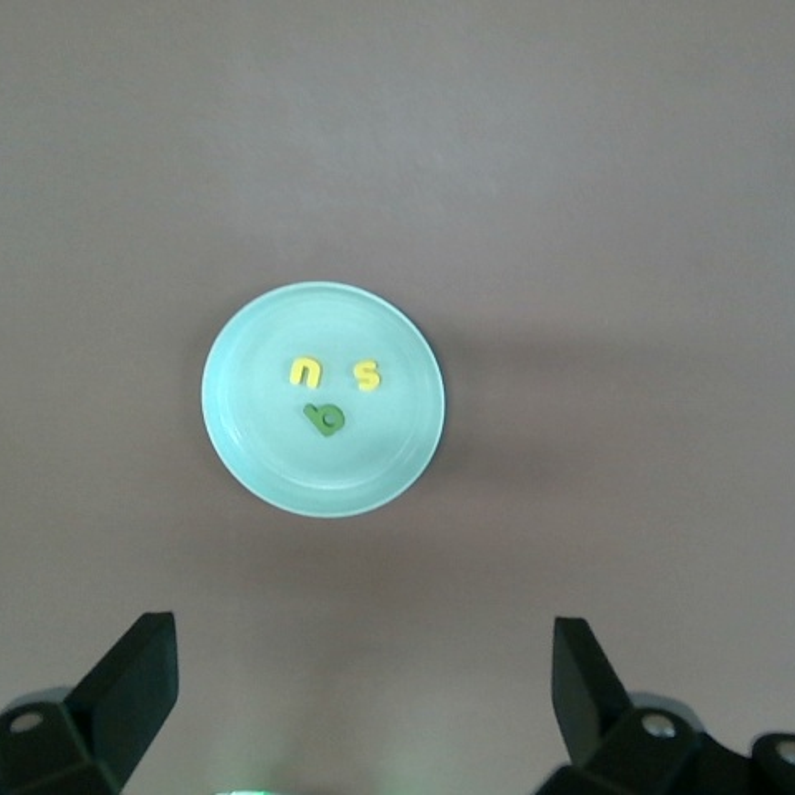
Query: how do i move the hand so it points straight at the green plate at (323, 398), left/right and up/down
Result: Left 0.061 metres; up 0.017 metres.
Query: What's the remaining forward stroke to the green plate at (323, 398)?
Result: 0.384 metres.
